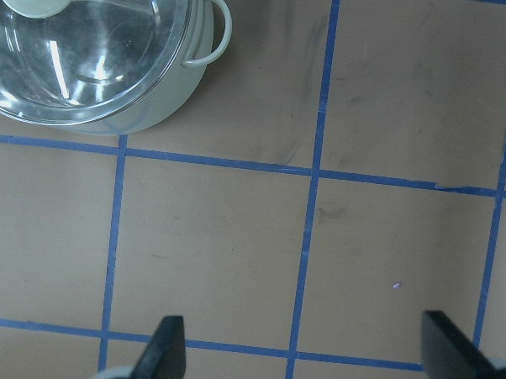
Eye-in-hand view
end effector to the lid at [81, 64] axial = 25.6 cm.
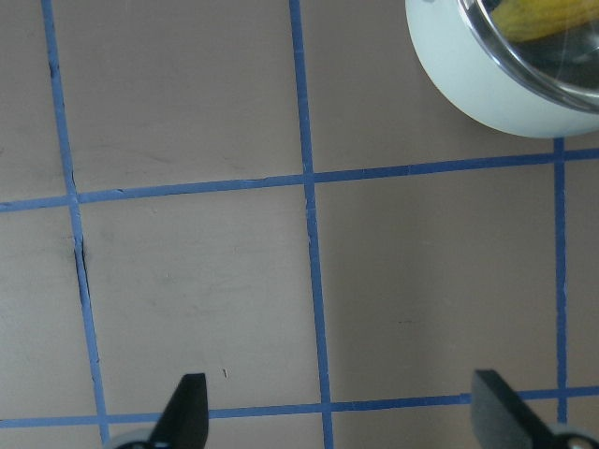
end effector to the corn axial = 18.9 cm.
